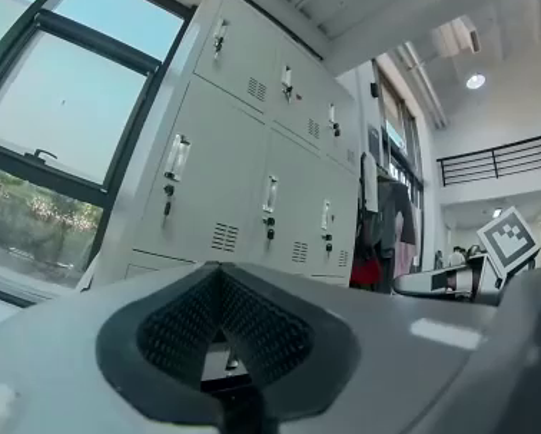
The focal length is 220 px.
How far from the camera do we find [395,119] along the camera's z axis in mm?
4377

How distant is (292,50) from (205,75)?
0.472 meters

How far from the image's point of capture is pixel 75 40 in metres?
0.616

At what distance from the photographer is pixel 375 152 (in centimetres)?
233.8

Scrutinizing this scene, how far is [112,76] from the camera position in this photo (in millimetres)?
817

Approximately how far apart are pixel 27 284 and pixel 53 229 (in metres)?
0.326

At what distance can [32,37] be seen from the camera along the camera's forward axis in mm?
442

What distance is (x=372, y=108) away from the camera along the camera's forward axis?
2.432m

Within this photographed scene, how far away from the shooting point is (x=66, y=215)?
2.559 ft

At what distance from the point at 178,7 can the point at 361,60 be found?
5.359 feet

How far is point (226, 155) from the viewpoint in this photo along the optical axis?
51.7cm

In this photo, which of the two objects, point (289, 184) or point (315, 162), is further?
point (315, 162)

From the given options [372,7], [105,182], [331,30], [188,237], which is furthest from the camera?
[331,30]

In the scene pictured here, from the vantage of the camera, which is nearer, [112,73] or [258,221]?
[258,221]

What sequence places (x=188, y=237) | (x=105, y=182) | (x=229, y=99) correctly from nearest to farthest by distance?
1. (x=188, y=237)
2. (x=229, y=99)
3. (x=105, y=182)

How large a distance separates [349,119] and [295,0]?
1306 millimetres

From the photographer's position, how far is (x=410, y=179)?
15.182ft

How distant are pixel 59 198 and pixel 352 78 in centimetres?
287.4

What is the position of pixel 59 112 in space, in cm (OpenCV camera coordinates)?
(-104.4, -47.1, 66.7)

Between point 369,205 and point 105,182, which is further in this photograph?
point 369,205

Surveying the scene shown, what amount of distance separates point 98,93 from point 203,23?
2.671 ft

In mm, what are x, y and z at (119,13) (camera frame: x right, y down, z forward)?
(-935, -1298, 772)

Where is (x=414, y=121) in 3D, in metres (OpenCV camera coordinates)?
(4.281, -2.453, 5.583)
